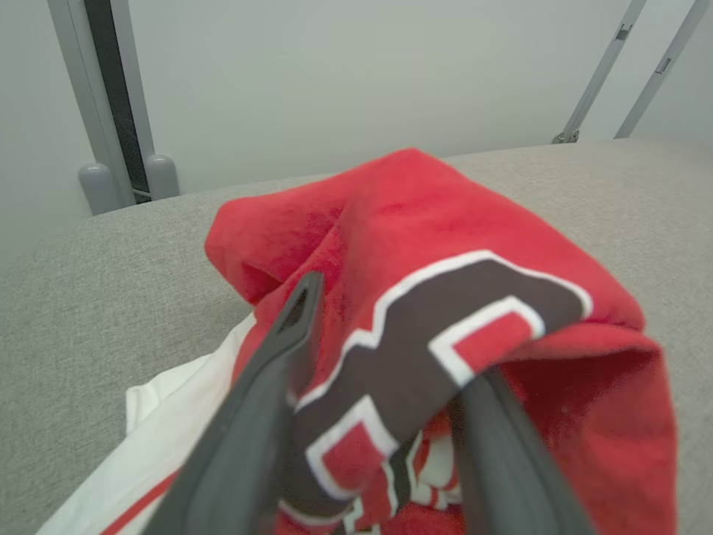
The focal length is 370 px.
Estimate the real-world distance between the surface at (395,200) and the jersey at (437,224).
1.4 cm

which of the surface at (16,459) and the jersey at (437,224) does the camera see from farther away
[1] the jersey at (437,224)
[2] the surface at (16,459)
2

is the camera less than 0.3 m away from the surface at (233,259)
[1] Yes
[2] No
1

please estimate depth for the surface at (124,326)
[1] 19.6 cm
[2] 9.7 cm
1

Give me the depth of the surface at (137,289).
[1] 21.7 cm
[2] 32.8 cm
1

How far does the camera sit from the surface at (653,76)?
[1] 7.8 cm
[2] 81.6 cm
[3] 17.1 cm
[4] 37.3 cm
2

